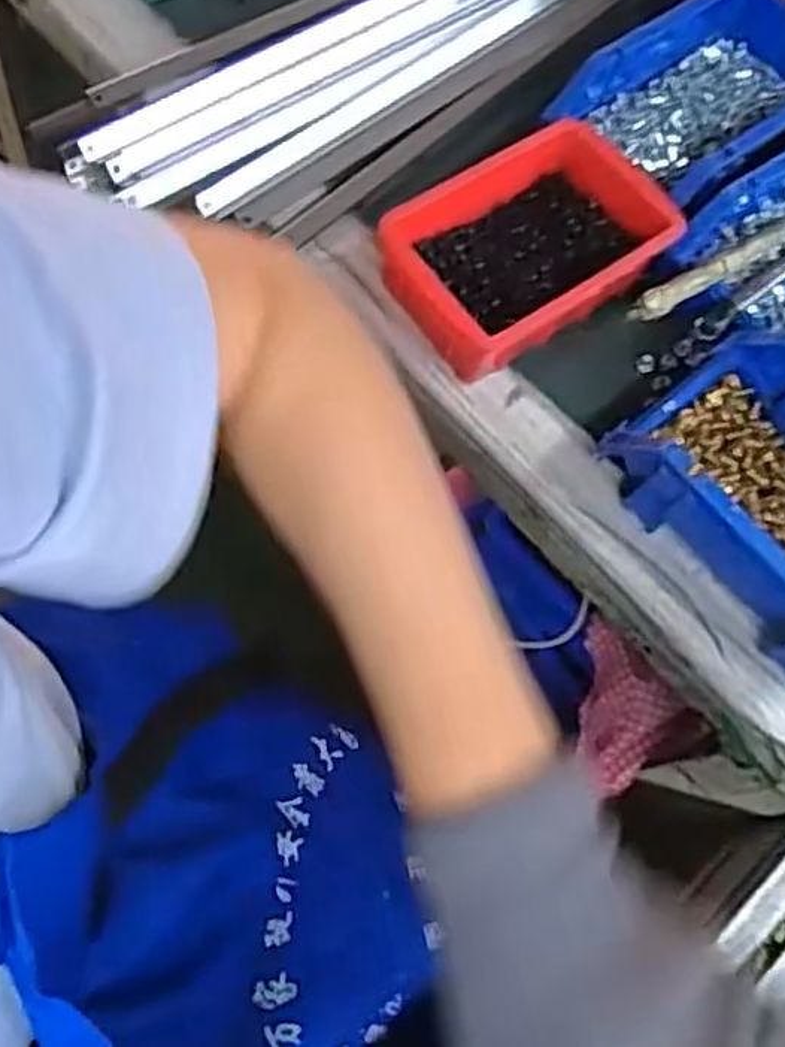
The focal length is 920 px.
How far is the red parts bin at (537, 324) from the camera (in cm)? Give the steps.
Opposite edges: (410, 319), (645, 173)
Real size ≈ 15.5 cm
Apparent size = √((645 - 410)² + (319 - 173)²) = 277 px
Distance = focal length · real size / apparent size = 920 · 15.5 / 277 = 51.5 cm
